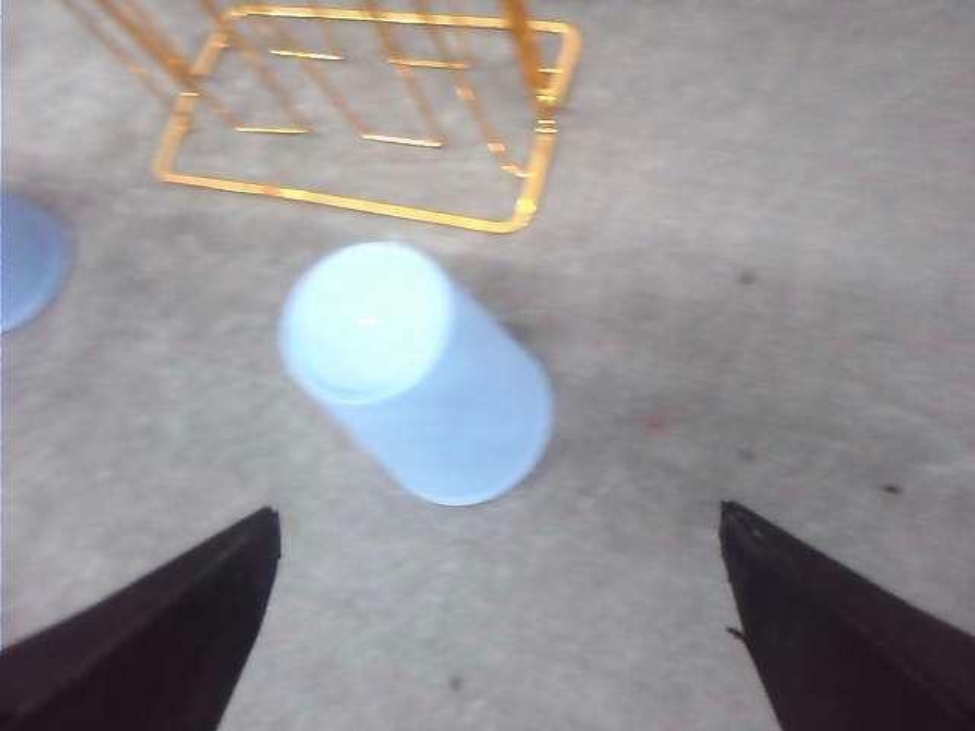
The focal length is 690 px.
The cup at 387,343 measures 61 millimetres across.
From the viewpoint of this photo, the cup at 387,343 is 211 millimetres away.
